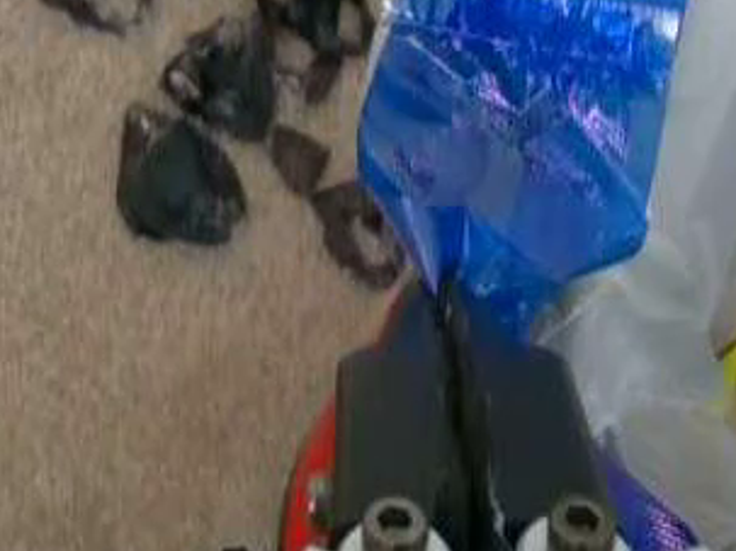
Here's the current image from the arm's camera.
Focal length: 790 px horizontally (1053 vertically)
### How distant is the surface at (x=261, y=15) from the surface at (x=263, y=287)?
approximately 14.3 centimetres

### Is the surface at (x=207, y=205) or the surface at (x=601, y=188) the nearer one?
the surface at (x=601, y=188)

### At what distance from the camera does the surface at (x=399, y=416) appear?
approximately 10.6 centimetres

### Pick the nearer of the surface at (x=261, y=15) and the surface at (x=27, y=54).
the surface at (x=27, y=54)

